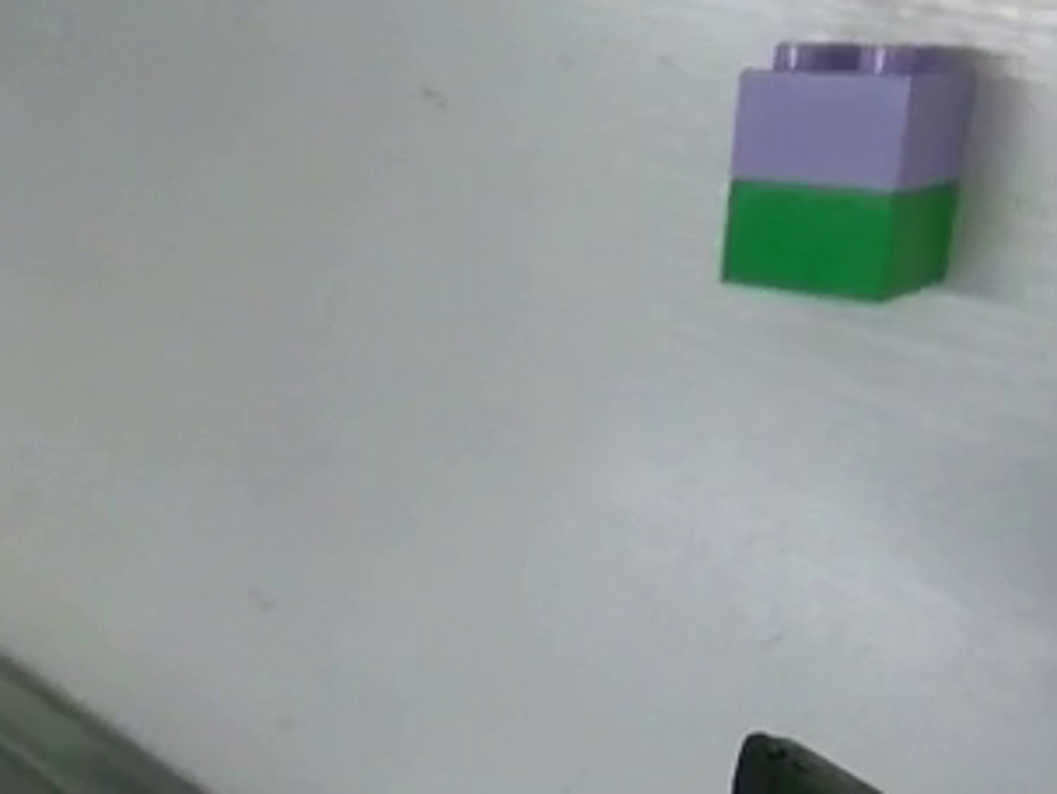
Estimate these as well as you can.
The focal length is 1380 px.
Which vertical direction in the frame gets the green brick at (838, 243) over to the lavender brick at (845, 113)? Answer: up
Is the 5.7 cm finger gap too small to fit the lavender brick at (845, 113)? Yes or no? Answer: no
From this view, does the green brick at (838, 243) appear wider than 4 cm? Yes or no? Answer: no
